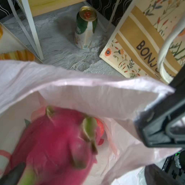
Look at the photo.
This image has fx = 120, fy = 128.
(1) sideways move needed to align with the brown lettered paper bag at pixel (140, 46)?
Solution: 156 millimetres right.
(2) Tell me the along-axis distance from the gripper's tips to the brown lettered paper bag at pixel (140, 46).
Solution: 300 millimetres.
